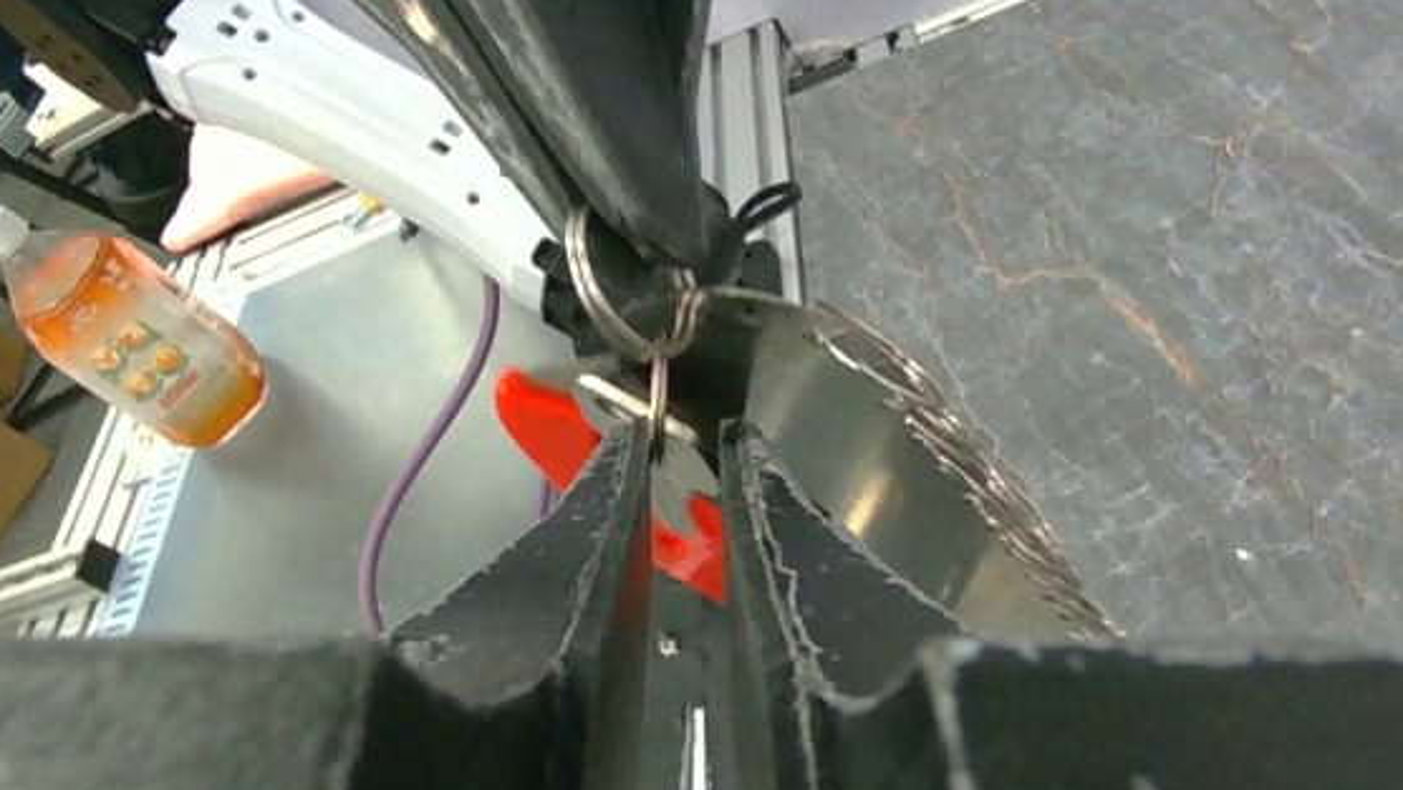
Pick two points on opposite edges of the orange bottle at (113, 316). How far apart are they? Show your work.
True span ≈ 8.3 cm
Opposite edges: (71, 374), (152, 265)
Apparent span = √((152 − 71)² + (374 − 265)²) = 136 px
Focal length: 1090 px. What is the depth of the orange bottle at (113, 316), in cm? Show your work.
Distance = focal length × true span ÷ apparent span = 1090 × 8.3 ÷ 136 = 66.5 cm
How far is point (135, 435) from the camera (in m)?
0.825
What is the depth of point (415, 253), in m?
0.788
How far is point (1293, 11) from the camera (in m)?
0.547
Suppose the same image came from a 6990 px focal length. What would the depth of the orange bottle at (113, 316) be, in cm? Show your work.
Distance = focal length × true span ÷ apparent span = 6990 × 8.3 ÷ 136 = 426.6 cm
